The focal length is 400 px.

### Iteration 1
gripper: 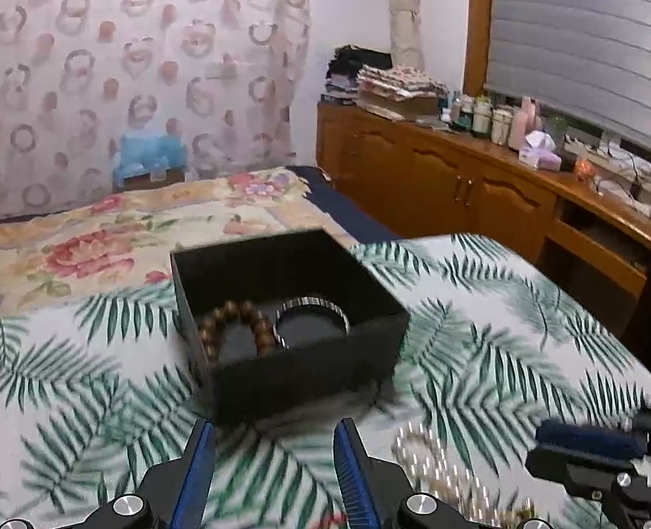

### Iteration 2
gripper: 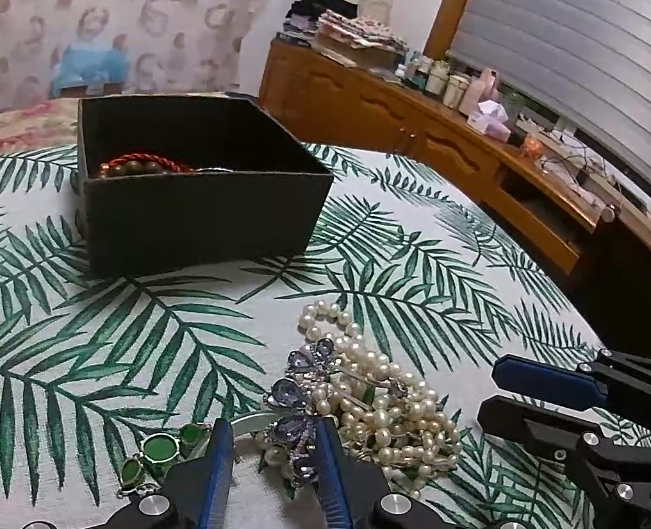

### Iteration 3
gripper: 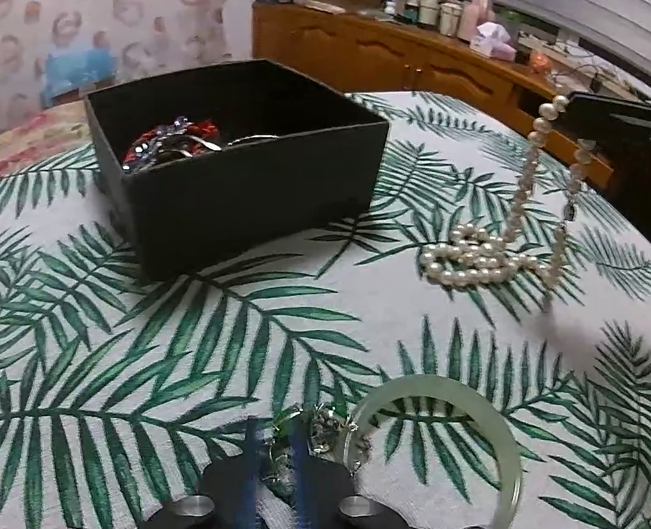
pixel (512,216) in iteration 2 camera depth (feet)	3.9
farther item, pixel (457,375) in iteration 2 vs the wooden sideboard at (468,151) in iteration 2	wooden sideboard at (468,151) in iteration 2

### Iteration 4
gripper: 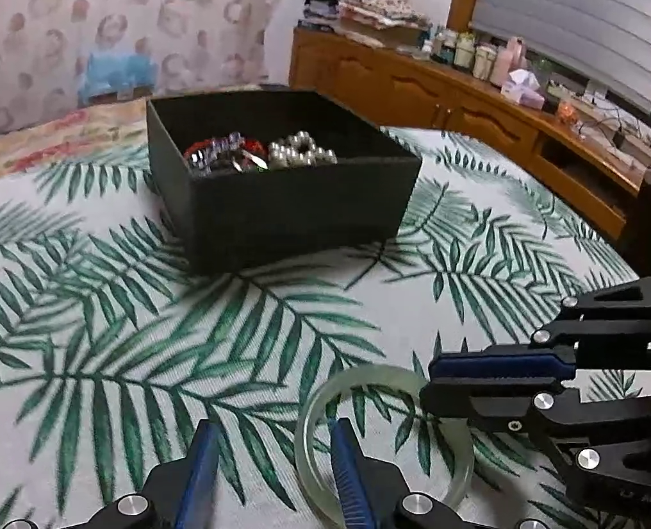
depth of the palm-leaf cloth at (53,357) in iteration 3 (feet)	0.4
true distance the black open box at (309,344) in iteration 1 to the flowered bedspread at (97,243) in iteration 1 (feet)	3.4

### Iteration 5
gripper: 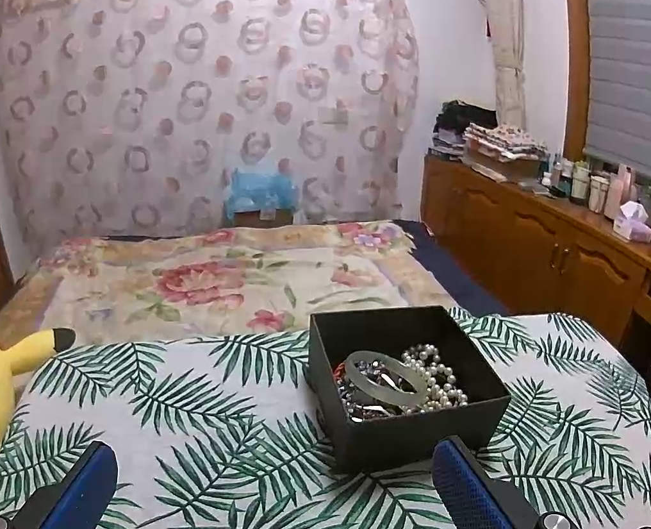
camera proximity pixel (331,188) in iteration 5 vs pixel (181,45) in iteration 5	pixel (181,45) in iteration 5
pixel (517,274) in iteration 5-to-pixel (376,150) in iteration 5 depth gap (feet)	1.9
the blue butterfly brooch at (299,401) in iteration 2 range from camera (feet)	0.4
